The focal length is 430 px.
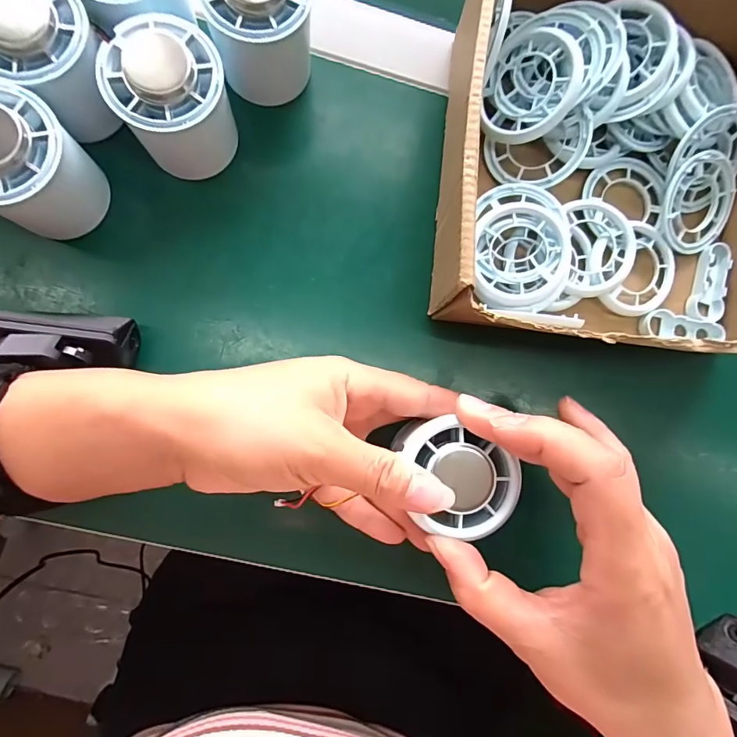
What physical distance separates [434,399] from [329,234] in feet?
0.383

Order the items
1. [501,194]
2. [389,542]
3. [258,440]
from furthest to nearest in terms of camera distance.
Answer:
[501,194] > [389,542] > [258,440]

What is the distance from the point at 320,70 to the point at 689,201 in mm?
244

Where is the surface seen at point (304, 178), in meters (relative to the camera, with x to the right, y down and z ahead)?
(-0.039, -0.115, 0.262)

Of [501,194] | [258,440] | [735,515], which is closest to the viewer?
[258,440]

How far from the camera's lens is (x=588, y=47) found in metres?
0.230

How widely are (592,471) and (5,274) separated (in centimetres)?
30.4

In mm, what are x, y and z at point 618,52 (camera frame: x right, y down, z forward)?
(134, -169, 231)

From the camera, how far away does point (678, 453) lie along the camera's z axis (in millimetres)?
393

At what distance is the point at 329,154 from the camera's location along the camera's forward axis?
267mm

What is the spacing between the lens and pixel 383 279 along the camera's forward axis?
0.848 ft

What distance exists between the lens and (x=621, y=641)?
6.19 inches

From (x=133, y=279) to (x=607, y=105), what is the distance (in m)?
0.284

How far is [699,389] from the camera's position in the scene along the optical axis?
15.15 inches

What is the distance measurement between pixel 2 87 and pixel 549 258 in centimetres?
27.8

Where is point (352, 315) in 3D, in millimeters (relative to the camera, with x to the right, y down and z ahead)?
(-9, -32, 256)

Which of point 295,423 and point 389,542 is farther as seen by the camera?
point 389,542

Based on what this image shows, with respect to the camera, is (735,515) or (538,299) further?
(735,515)

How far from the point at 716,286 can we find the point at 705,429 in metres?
0.163

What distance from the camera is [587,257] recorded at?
0.264 m

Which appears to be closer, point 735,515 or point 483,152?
point 483,152

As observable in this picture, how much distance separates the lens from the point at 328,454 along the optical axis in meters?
0.172

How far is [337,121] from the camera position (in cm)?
26.7
